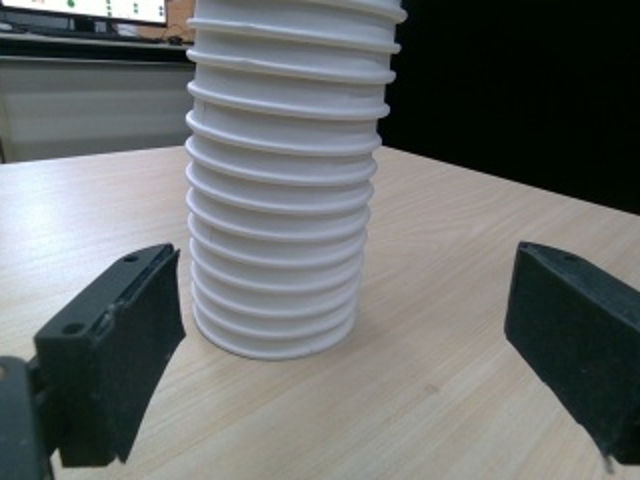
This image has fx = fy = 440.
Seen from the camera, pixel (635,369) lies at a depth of 0.068 m.
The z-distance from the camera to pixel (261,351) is 0.197 m.
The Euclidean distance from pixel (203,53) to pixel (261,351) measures 0.127 m.
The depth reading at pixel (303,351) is 0.201 m.
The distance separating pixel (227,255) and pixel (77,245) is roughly 0.160 m.
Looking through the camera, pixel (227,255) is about 0.181 m away.
